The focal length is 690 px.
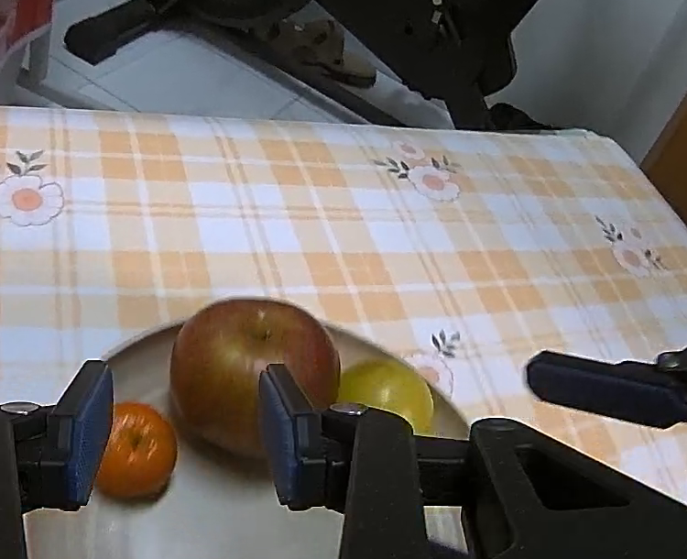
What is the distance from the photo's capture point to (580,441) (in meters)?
0.359

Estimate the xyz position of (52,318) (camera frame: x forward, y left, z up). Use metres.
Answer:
(0.291, 0.131, -0.019)

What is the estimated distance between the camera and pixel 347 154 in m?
0.458

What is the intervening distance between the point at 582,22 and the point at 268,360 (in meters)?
1.301

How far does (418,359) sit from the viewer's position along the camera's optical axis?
1.169 ft

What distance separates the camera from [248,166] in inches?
16.30

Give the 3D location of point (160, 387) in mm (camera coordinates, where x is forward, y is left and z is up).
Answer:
(276, 75, -46)

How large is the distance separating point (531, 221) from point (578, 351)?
0.114m

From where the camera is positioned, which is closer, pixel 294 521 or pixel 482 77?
pixel 294 521

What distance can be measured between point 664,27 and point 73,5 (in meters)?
1.271

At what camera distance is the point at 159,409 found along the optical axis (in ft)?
0.897

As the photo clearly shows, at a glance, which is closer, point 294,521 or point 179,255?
point 294,521

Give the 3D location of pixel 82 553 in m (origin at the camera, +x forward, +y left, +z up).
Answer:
(0.224, 0.090, -0.102)

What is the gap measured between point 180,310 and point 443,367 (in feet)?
0.460

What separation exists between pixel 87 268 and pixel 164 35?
121.6cm

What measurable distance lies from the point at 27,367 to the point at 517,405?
9.74 inches

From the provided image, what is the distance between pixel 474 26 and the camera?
112.7 centimetres

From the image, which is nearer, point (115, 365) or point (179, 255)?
point (115, 365)

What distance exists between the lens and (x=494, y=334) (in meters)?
0.389

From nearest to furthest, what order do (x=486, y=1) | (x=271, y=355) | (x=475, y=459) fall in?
(x=475, y=459), (x=271, y=355), (x=486, y=1)

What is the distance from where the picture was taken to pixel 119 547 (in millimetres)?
233

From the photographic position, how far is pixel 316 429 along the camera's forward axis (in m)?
0.114

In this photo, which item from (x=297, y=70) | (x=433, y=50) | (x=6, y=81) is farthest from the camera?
(x=297, y=70)
